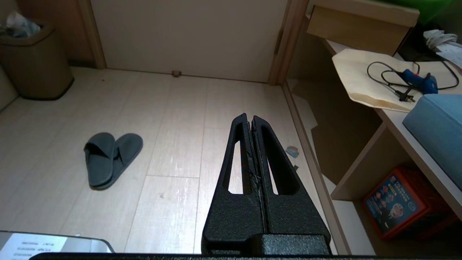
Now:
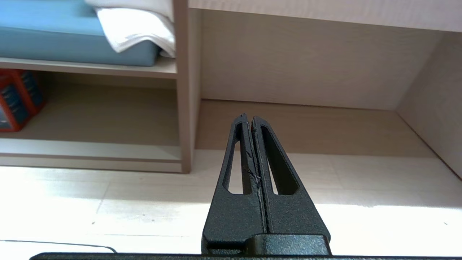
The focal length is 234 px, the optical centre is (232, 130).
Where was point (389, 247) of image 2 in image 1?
out of view
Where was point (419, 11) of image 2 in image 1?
out of view
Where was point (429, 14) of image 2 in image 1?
out of view
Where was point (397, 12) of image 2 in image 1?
out of view
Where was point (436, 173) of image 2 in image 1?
out of view
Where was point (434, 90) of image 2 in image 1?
out of view
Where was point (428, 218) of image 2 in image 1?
out of view
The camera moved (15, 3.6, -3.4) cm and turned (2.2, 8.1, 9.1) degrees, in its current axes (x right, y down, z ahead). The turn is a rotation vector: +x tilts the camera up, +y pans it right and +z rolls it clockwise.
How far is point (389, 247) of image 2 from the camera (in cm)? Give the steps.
In image 1: out of view, so can't triangulate
Depth ~ 74.7 cm
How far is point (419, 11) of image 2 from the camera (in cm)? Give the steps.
In image 1: out of view, so can't triangulate
Depth ~ 55.0 cm
